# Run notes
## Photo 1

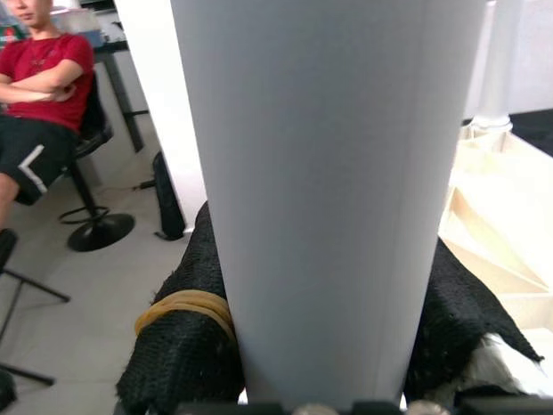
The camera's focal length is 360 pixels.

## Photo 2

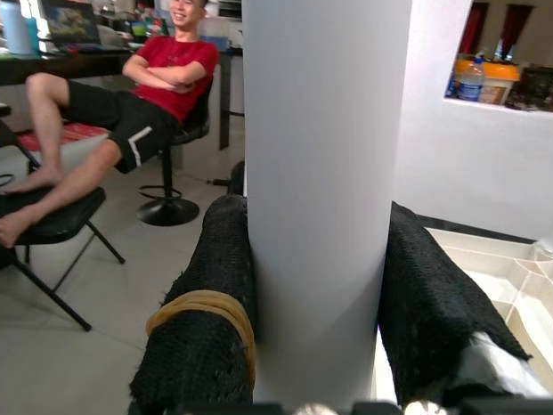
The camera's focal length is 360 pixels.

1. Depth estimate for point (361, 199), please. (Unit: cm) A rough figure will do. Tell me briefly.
6 cm or so.
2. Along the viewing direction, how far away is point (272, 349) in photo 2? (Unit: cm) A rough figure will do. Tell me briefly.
Depth: 8 cm.
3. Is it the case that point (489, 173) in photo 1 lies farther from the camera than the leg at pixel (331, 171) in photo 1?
Yes
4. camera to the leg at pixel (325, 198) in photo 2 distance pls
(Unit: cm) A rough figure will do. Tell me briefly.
Roughly 6 cm from the viewpoint.
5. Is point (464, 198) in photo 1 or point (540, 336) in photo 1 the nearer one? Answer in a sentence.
That would be point (540, 336) in photo 1.
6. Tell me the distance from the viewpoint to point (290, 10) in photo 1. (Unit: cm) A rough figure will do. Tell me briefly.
Approximately 4 cm.
